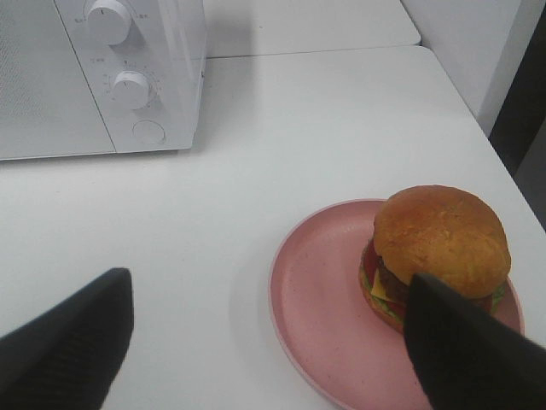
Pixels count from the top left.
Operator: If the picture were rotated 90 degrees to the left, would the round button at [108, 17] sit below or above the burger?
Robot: below
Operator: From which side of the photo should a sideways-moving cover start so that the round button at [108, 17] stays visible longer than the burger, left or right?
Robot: right
